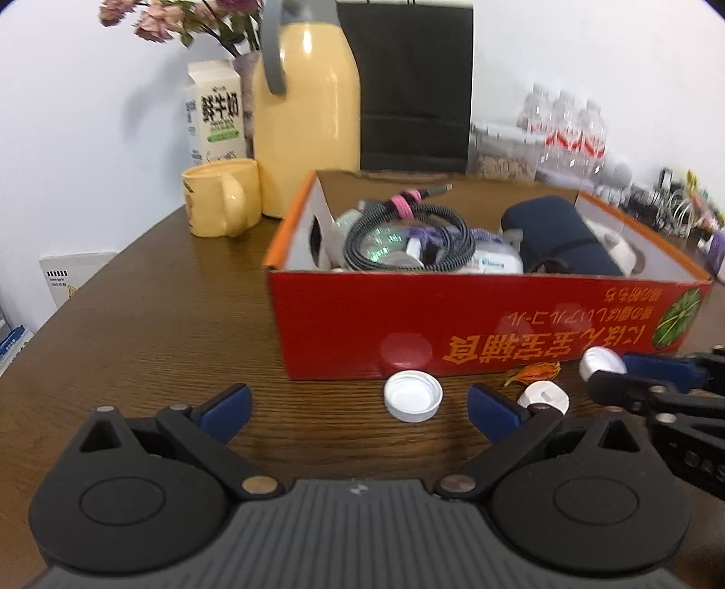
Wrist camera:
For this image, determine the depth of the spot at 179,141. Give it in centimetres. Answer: Approximately 57.8cm
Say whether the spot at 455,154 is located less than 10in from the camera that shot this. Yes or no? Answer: No
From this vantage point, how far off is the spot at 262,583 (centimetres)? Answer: Approximately 3.4cm
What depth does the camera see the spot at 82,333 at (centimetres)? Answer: Approximately 21.4cm
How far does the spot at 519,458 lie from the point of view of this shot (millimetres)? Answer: Approximately 66mm
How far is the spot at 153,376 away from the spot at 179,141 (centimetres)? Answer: Approximately 60.5cm
